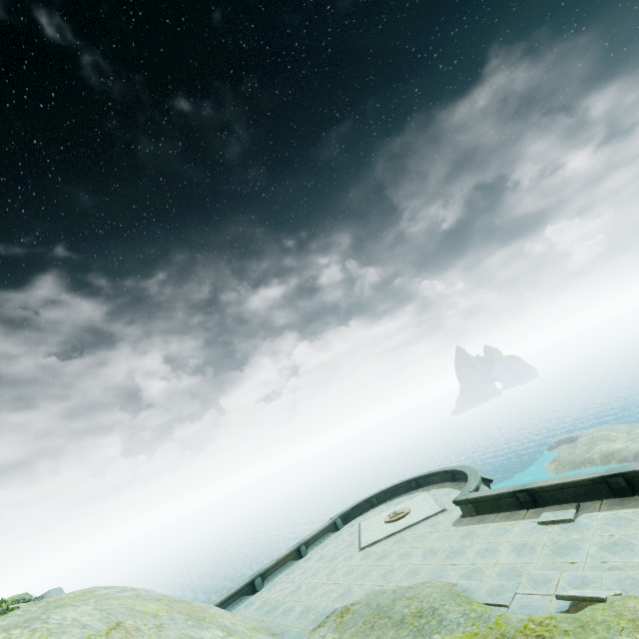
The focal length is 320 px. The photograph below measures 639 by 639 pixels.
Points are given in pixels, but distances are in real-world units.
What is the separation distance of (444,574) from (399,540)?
562cm

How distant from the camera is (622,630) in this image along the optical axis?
6.62m

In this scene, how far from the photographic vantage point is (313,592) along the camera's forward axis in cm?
1634

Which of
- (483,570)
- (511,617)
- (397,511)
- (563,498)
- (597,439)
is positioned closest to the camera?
(511,617)

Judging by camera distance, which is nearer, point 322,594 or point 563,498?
point 563,498

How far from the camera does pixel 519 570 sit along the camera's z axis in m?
10.9

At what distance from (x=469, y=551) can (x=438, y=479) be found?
1244 centimetres

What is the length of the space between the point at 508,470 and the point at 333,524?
72.2 meters

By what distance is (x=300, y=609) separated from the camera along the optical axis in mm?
15211

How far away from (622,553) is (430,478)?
17.2 meters

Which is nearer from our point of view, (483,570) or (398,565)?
(483,570)

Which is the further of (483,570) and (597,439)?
(597,439)

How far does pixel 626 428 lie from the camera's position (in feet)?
152

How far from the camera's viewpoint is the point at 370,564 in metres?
16.5

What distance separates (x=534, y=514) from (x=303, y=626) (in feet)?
36.4

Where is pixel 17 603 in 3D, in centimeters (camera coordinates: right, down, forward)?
(-1377, 1295, 1456)

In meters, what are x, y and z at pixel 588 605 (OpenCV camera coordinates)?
(6.45, 6.86, 7.66)

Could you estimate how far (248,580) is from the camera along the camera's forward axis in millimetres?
19891

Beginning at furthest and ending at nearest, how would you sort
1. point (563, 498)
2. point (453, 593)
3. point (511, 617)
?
point (563, 498)
point (453, 593)
point (511, 617)

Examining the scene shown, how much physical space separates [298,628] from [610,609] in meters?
11.9

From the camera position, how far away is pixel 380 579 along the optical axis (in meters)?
14.5

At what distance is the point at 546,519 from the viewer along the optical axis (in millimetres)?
12906

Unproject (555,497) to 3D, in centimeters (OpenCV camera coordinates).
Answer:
(1034, 781, 1399)
